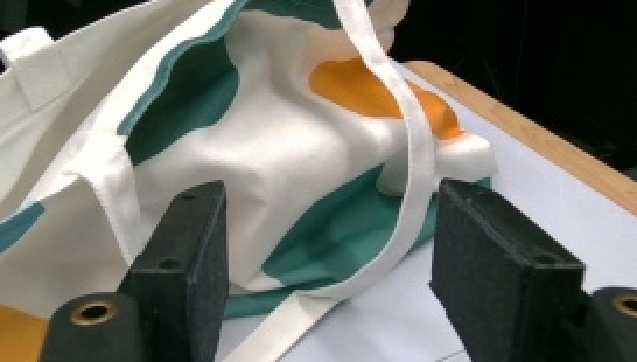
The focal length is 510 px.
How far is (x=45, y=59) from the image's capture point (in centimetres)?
25.9

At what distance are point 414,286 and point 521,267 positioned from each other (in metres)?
0.276

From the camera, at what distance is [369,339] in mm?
307

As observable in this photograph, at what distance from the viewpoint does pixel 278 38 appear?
341 mm

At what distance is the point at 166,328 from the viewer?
69mm

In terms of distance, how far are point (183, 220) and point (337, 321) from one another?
0.249 meters

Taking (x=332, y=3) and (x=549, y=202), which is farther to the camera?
(x=549, y=202)

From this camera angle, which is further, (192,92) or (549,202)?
(549,202)

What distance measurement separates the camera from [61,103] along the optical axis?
0.896 ft

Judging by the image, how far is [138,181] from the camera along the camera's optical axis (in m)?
0.259

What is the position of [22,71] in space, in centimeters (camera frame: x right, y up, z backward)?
(-15.4, 5.7, -25.4)

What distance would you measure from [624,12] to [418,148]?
1422 mm

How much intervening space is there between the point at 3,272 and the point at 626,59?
1.624 m

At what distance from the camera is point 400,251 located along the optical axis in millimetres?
288

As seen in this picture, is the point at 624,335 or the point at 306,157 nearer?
the point at 624,335

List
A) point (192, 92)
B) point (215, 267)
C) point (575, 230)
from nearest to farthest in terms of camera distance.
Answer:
point (215, 267) → point (192, 92) → point (575, 230)

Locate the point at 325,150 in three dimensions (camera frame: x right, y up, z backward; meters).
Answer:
(0.004, 0.017, -0.288)

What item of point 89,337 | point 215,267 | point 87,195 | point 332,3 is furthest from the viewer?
point 332,3

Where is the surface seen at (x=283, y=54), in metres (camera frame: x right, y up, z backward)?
(-0.024, 0.086, -0.346)

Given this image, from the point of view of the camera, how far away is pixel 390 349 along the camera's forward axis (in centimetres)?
30.3

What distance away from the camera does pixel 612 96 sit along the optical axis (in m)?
1.525

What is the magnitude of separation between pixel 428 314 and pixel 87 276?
0.204m
